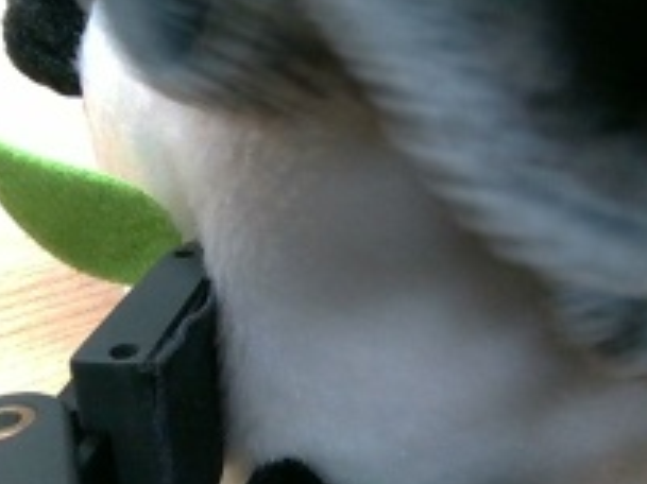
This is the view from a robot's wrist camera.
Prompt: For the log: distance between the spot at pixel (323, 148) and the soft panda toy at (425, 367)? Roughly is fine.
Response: about 1 in

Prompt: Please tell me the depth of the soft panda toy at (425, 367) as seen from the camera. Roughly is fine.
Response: about 3 in

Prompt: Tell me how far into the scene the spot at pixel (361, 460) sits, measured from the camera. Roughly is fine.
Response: about 3 in

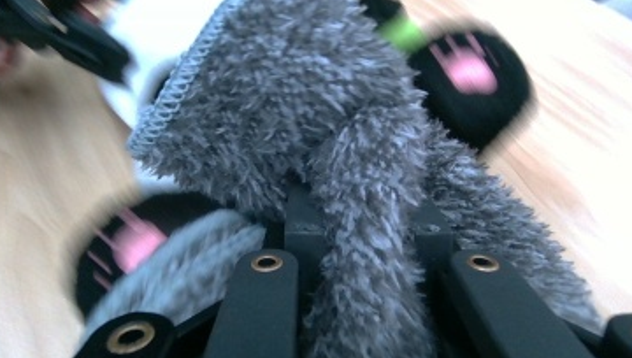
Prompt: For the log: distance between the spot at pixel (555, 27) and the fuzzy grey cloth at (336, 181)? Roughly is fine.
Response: about 13 in

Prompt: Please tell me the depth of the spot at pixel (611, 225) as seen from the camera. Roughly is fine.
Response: about 9 in

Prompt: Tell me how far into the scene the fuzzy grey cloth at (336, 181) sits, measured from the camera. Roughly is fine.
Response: about 3 in

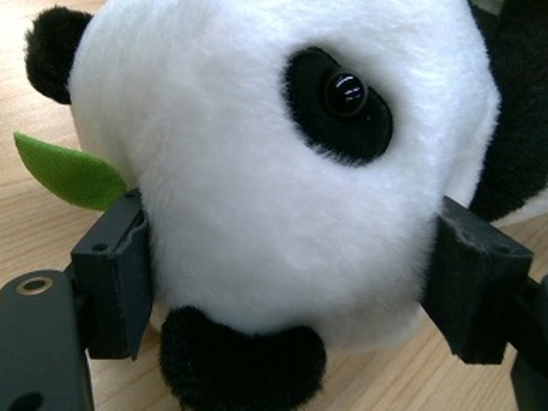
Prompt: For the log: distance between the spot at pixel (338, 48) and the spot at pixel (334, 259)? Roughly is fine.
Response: about 2 in

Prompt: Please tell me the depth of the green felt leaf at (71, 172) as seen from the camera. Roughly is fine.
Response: about 4 in

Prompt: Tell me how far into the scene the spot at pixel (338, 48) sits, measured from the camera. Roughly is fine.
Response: about 3 in

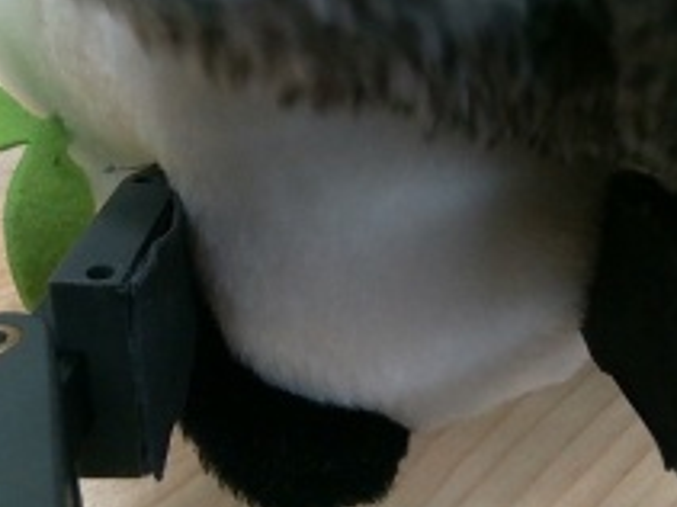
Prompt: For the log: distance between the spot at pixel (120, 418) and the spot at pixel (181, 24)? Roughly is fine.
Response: about 2 in

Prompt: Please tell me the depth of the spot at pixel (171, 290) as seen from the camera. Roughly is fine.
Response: about 3 in

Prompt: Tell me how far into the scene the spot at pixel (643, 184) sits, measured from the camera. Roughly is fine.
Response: about 3 in

